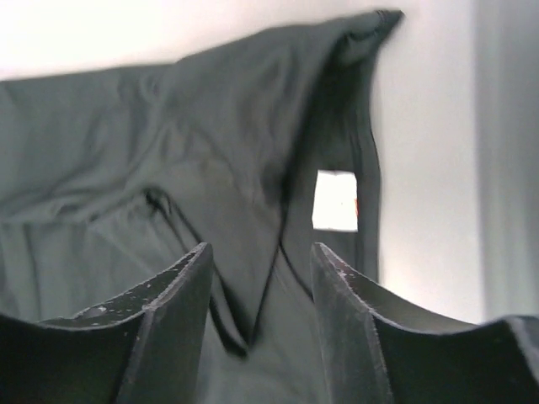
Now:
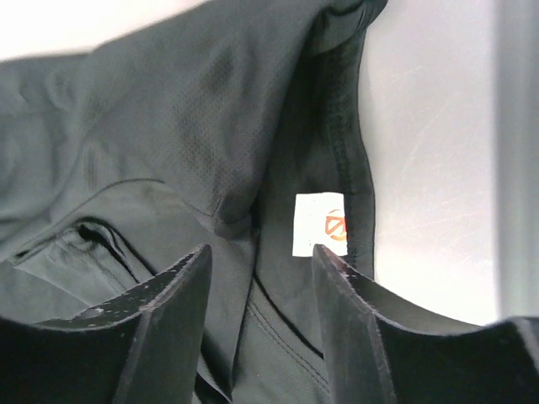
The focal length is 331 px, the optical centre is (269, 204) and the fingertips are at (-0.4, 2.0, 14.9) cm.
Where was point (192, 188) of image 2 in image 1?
[239, 160]
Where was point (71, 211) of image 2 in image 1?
[142, 181]
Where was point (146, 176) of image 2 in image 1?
[204, 155]
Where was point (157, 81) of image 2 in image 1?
[223, 81]
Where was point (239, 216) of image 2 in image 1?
[273, 188]
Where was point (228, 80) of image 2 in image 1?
[273, 82]
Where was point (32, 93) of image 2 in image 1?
[126, 91]
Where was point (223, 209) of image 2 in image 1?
[260, 183]
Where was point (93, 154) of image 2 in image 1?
[167, 137]
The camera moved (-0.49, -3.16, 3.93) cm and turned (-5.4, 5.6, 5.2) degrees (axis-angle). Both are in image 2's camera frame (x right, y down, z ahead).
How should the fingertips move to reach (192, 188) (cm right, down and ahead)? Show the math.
In image 1: (239, 160)
Lens distortion: small
Corrected for the turn = (239, 160) rotated by (5.4, -5.6, -5.2) degrees = (200, 131)
Parallax in y = 131 - 188 = -57 px
Pixels from centre = 131 - 204 = -73 px
Depth = (focal length * move down - pixels from centre * move ahead) / parallax = (331 * (-3.16) - (-73) * 3.93) / (-57) = (-1045.96 - (-286.89)) / (-57) = -759.07 / (-57) = 13.3 cm
Right of the camera = (x - centre x) * depth / focal length = (192 - 269) * 13.3 / 331 = -3.1 cm
Down from the camera = (y - centre y) * depth / focal length = (188 - 204) * 13.3 / 331 = -0.6 cm
Offset = (right, down, depth) - fingertips = (-3.1, -0.6, 13.3) - (-0.4, 2.0, 14.9) = (-2.7, -2.6, -1.6) cm
If I closed now, would that point be between the fingertips? no
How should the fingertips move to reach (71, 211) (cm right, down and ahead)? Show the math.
In image 1: (142, 181)
Lens distortion: small
Corrected for the turn = (142, 181) rotated by (5.4, -5.6, -5.2) degrees = (99, 161)
Parallax in y = 161 - 211 = -50 px
Pixels from centre = 161 - 204 = -43 px
Depth = (focal length * move down - pixels from centre * move ahead) / parallax = (331 * (-3.16) - (-43) * 3.93) / (-50) = (-1045.96 - (-168.99)) / (-50) = -876.97 / (-50) = 17.5 cm
Right of the camera = (x - centre x) * depth / focal length = (71 - 269) * 17.5 / 331 = -10.5 cm
Down from the camera = (y - centre y) * depth / focal length = (211 - 204) * 17.5 / 331 = 0.4 cm
Offset = (right, down, depth) - fingertips = (-10.5, 0.4, 17.5) - (-0.4, 2.0, 14.9) = (-10.1, -1.6, 2.6) cm
If I closed now, would that point be between the fingertips? no
